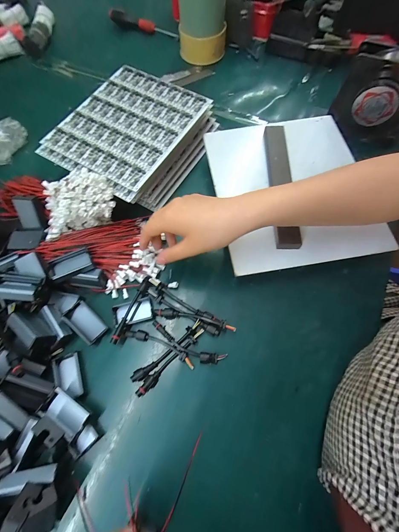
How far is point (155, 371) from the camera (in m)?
0.30
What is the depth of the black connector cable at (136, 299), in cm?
32.4
